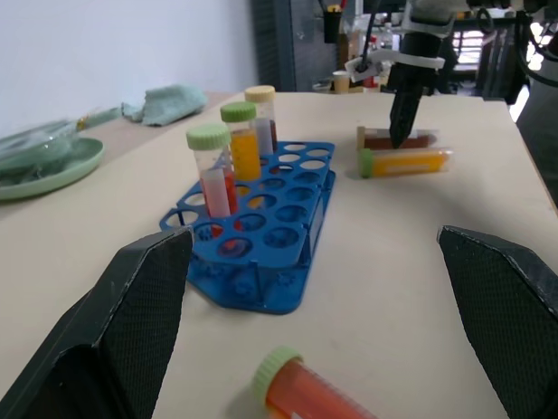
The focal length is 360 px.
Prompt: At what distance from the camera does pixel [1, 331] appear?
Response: approximately 0.280m

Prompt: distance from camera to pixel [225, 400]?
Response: approximately 0.210m

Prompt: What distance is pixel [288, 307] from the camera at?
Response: approximately 0.267m

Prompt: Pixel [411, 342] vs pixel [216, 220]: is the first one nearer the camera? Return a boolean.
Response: true

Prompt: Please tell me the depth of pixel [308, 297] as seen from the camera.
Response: approximately 0.281m

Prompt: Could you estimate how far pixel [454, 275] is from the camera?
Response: approximately 0.093m

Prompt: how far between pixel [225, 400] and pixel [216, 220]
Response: approximately 0.148m

